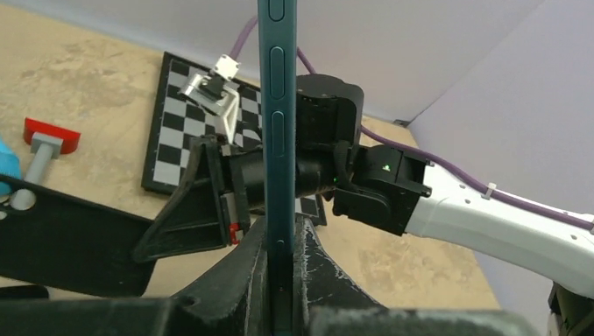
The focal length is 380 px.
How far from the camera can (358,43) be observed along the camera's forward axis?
864mm

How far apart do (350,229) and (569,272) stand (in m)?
0.425

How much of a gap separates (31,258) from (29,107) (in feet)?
1.000

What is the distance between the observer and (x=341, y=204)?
1.159ft

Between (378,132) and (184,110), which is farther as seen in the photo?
(378,132)

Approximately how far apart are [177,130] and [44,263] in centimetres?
32.9

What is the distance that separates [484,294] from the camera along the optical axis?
0.838 meters

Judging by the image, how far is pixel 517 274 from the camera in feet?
2.756

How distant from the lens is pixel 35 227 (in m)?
0.306

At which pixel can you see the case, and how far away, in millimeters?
[42, 241], 309 millimeters

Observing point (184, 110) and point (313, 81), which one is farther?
point (184, 110)

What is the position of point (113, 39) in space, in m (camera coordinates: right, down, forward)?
(-0.334, -0.234, 0.684)

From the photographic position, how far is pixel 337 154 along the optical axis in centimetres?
33.8

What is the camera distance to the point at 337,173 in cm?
34.9

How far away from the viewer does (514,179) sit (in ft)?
2.904

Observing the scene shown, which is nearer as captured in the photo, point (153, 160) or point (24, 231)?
point (24, 231)

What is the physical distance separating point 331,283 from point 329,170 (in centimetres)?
28.5

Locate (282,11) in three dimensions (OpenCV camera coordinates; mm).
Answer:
(-3, -33, 79)
